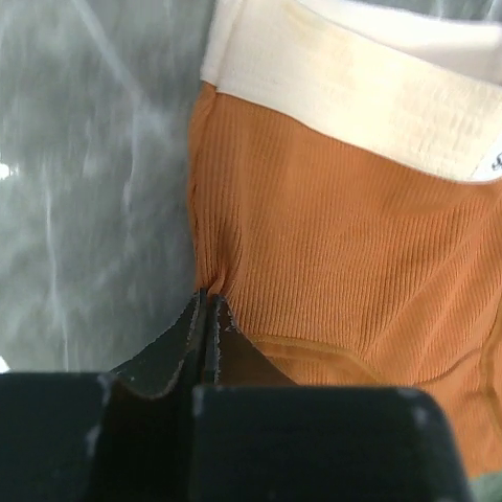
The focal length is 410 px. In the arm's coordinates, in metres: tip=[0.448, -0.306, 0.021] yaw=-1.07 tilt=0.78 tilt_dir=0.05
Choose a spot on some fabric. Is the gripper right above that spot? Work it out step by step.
Fabric: at (352, 241)
Where the gripper would land: (207, 299)
Offset right in the picture ≈ 0.062 m
Offset up in the picture ≈ 0.020 m
Picture right, in the arm's axes = (cos(yaw), sin(yaw)) = (cos(-1.07), sin(-1.07)) = (0.480, -0.877)
Picture up, in the arm's axes = (-sin(yaw), cos(yaw)) = (0.877, 0.480)
Move = offset right × picture right + offset up × picture up = 0.062 × (0.480, -0.877) + 0.020 × (0.877, 0.480) = (0.047, -0.045) m
Goal = tip + move = (0.448, -0.306) + (0.047, -0.045) = (0.495, -0.351) m
Length of the move = √(0.047² + (-0.045)²) = 0.065 m
Lined up (within 0.02 m)? 0.065 ≥ 0.02, so no
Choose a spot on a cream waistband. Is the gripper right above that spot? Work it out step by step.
Cream waistband: at (286, 56)
Where the gripper would land: (207, 299)
Offset right in the picture ≈ 0.028 m
Offset up in the picture ≈ 0.086 m
Picture right, in the arm's axes = (cos(yaw), sin(yaw)) = (cos(-1.07), sin(-1.07)) = (0.480, -0.877)
Picture up, in the arm's axes = (-sin(yaw), cos(yaw)) = (0.877, 0.480)
Move = offset right × picture right + offset up × picture up = 0.028 × (0.480, -0.877) + 0.086 × (0.877, 0.480) = (0.089, 0.017) m
Goal = tip + move = (0.448, -0.306) + (0.089, 0.017) = (0.537, -0.289) m
Length of the move = √(0.089² + 0.017²) = 0.091 m
Lined up (within 0.02 m)? 0.091 ≥ 0.02, so no
